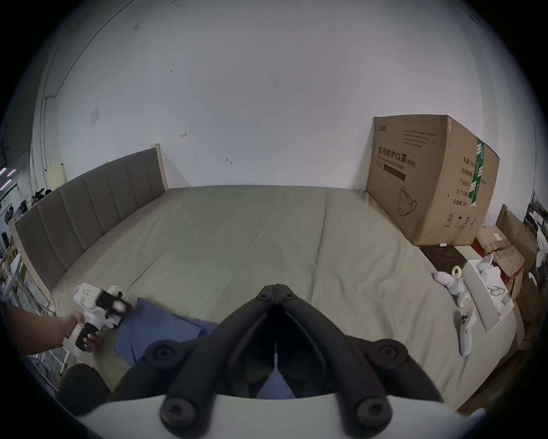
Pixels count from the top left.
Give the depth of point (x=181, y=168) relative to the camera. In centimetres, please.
106.3 cm
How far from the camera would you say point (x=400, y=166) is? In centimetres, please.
57.6 cm
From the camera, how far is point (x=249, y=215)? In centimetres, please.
68.6 cm
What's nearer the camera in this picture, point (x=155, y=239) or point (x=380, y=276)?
point (x=380, y=276)
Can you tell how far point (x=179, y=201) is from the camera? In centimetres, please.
85.8 cm
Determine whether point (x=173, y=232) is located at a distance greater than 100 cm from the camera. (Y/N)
N
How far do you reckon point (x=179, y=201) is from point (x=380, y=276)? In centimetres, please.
102.1 cm
